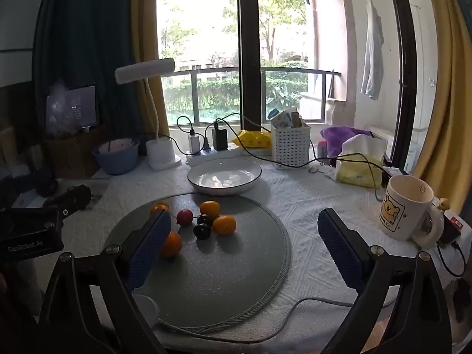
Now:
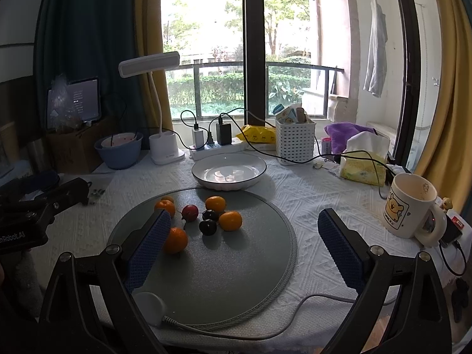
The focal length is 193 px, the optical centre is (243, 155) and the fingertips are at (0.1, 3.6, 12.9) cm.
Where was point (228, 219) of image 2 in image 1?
[222, 224]
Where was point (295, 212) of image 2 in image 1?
[290, 216]
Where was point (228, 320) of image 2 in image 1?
[221, 324]
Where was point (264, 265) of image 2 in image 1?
[257, 269]
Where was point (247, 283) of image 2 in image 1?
[240, 287]
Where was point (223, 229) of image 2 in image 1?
[217, 234]
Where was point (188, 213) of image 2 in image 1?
[182, 218]
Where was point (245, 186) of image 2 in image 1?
[240, 190]
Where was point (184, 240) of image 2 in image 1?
[178, 245]
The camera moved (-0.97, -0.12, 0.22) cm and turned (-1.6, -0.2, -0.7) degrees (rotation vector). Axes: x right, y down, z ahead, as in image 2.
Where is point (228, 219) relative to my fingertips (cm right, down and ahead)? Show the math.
Same point in image 1: (222, 224)
Lens distortion: small
With the camera's turn undone = (222, 224) rotated by (1.6, 0.2, 0.7) degrees = (222, 218)
Parallax in x = 222 − 228 = -6 px, too small to triangulate
Estimated depth ≈ 28.6 cm
Right of the camera ≈ -2.3 cm
Down from the camera ≈ 9.9 cm
Offset = (right, down, depth) − fingertips = (-2.3, 9.9, 28.6) − (0.1, 3.6, 12.9) = (-2.4, 6.3, 15.7) cm
Between the fingers? no
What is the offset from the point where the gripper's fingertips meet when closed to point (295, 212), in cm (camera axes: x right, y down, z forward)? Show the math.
Same point in image 1: (290, 216)
Lens distortion: small
With the camera's turn undone = (290, 216) rotated by (1.6, 0.2, 0.7) degrees = (290, 211)
Parallax in x = 290 − 295 = -5 px, too small to triangulate
Estimated depth ≈ 33.2 cm
Right of the camera ≈ 9.5 cm
Down from the camera ≈ 10.5 cm
Offset = (right, down, depth) − fingertips = (9.5, 10.5, 33.2) − (0.1, 3.6, 12.9) = (9.4, 6.9, 20.3) cm
Between the fingers? no
